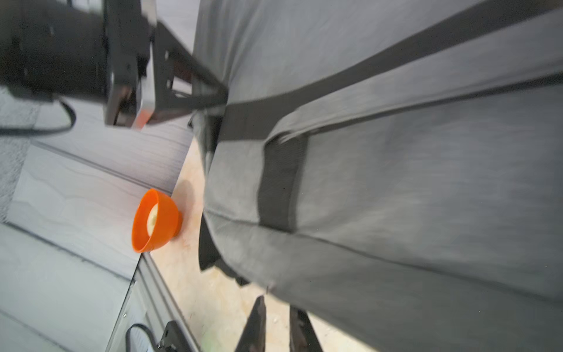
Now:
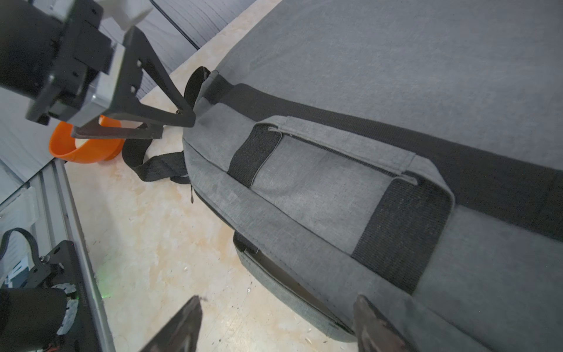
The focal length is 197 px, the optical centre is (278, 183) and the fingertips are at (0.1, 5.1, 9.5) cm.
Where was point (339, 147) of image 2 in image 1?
[412, 98]
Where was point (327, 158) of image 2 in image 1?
[397, 131]
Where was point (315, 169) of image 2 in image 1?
[383, 160]
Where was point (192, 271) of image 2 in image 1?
[283, 321]
